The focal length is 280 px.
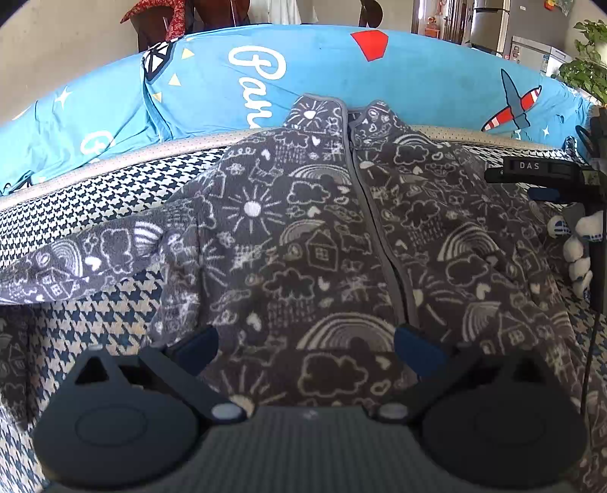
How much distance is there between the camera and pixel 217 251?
0.737 ft

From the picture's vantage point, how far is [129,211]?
0.944 feet

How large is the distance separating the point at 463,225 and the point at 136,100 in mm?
475

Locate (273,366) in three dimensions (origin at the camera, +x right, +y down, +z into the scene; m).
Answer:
(-0.021, 0.060, 0.153)

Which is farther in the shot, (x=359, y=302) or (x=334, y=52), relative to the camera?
(x=334, y=52)

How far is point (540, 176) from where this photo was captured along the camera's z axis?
18.9 cm

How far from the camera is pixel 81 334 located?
0.19m

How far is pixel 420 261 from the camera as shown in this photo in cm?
22.1

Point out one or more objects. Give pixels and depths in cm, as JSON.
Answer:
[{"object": "jacket", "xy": [323, 235], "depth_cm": 23.4}]

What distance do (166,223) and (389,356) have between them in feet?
0.65

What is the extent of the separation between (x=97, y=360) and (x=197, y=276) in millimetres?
130

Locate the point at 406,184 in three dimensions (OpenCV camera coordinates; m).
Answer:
(0.101, -0.080, 0.275)

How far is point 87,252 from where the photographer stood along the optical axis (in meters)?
0.18

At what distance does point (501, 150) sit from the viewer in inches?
15.28

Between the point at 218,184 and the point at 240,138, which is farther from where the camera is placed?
the point at 240,138

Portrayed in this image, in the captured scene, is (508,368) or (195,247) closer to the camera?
(508,368)

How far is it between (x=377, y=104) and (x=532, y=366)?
37.0 cm

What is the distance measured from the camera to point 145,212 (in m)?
0.21
